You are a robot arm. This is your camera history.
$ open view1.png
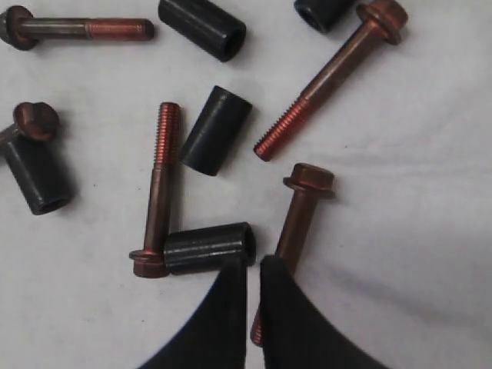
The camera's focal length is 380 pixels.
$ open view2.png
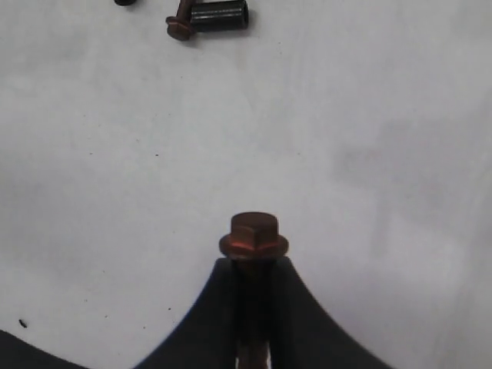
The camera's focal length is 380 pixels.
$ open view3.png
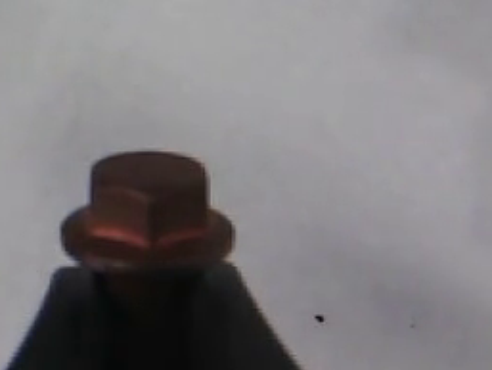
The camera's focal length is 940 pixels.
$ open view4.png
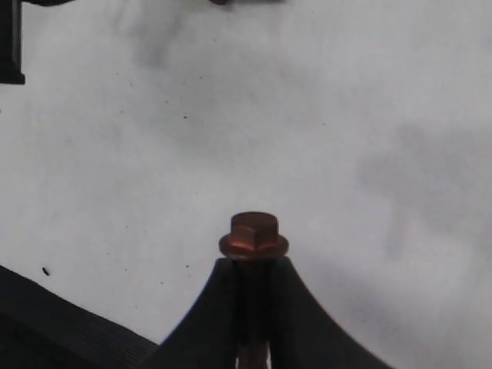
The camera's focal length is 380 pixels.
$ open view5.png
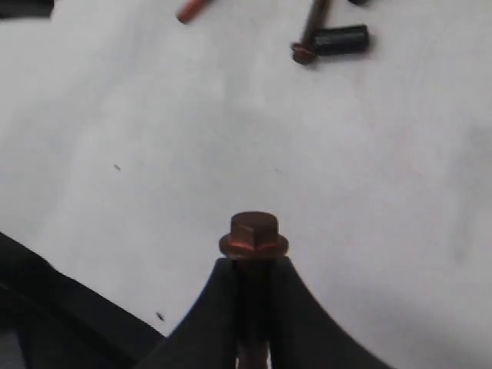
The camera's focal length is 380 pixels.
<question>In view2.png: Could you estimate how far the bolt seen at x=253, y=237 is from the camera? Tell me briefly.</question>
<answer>Roughly 98 millimeters.</answer>
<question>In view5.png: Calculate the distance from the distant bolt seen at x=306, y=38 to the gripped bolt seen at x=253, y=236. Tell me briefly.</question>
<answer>Just about 211 millimeters.</answer>
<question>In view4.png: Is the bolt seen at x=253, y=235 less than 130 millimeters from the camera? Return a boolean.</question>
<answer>True</answer>
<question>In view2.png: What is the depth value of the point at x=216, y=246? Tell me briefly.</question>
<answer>Depth: 255 millimeters.</answer>
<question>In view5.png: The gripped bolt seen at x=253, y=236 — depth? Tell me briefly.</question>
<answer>Maybe 98 millimeters.</answer>
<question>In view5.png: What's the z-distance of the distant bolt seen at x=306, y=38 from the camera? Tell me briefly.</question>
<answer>I'd say 273 millimeters.</answer>
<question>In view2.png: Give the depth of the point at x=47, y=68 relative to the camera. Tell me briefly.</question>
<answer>286 millimeters.</answer>
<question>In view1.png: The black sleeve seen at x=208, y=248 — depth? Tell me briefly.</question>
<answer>149 millimeters, roughly.</answer>
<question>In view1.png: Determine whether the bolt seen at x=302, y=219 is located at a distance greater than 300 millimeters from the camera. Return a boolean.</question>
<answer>False</answer>
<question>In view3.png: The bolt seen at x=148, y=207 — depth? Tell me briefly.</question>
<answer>It's 100 millimeters away.</answer>
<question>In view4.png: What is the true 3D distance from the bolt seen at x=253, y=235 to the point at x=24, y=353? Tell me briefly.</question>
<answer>About 319 millimeters.</answer>
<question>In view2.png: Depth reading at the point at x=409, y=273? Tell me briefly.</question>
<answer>Somewhere near 228 millimeters.</answer>
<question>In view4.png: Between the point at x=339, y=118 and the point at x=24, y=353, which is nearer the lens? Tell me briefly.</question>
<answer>Going with the point at x=339, y=118.</answer>
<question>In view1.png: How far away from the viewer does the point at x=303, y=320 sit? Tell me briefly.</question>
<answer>78 millimeters or so.</answer>
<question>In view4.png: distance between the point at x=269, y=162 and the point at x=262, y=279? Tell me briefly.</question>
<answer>About 168 millimeters.</answer>
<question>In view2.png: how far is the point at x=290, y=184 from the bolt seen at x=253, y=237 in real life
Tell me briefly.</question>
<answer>It's about 149 millimeters.</answer>
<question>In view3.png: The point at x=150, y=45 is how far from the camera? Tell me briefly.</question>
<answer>I'd say 251 millimeters.</answer>
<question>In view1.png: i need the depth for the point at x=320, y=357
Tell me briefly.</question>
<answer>Roughly 67 millimeters.</answer>
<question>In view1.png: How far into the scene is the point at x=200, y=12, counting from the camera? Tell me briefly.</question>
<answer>The depth is 154 millimeters.</answer>
